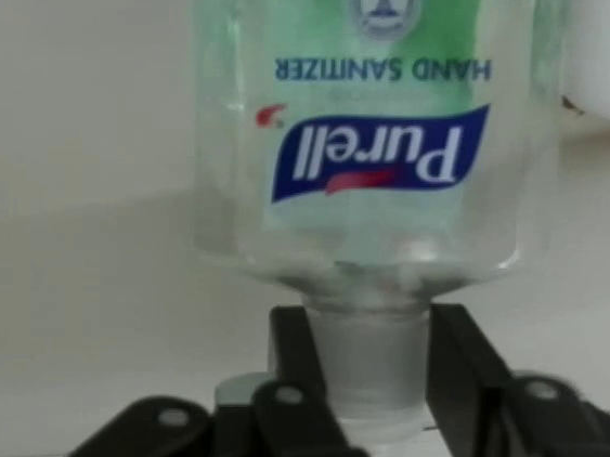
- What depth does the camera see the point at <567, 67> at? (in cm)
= 23.9
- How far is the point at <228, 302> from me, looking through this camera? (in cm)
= 25.8
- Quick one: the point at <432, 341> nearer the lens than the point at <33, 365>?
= yep
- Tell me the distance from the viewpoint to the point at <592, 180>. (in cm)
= 26.5
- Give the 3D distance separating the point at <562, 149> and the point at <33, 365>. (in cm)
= 18.8
